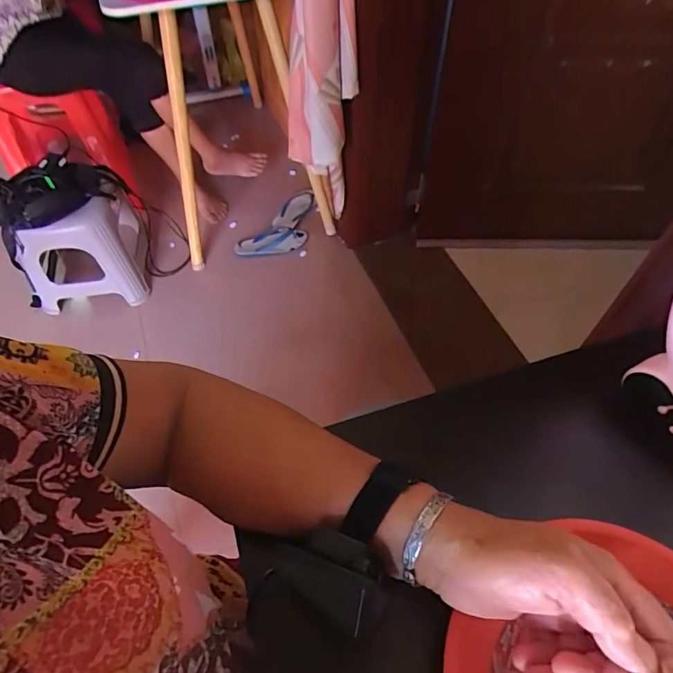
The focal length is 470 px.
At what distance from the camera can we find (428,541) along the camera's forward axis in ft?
0.841

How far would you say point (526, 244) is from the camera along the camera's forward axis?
61.81 inches

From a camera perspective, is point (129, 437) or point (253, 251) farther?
point (253, 251)

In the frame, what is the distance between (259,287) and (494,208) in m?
0.815

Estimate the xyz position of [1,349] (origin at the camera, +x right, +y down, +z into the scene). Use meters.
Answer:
(-0.182, 0.007, 0.256)

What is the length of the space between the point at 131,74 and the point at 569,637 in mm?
1610

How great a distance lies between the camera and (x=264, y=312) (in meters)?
1.484

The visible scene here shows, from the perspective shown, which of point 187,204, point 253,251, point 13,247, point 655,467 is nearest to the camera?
point 655,467

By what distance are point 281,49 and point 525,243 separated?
0.953 metres

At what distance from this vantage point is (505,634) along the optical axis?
30.7 cm

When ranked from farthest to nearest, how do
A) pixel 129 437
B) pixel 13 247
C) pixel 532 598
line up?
pixel 13 247 → pixel 129 437 → pixel 532 598

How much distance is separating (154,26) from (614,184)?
1449 millimetres

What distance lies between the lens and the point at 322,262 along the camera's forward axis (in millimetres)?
1535

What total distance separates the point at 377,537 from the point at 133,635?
13.1 centimetres

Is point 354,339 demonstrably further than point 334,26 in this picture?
Yes

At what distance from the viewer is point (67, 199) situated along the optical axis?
46.93 inches

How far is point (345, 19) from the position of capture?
3.079ft

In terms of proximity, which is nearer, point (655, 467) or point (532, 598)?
point (532, 598)

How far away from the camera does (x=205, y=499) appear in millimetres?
340

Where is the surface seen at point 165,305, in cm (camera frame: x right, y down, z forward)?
(-53.5, -9.6, 146.6)

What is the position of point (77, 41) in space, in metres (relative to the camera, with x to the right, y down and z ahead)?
(-0.738, -0.841, 1.342)

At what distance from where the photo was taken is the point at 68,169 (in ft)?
3.979

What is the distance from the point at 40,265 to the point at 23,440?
1.210m
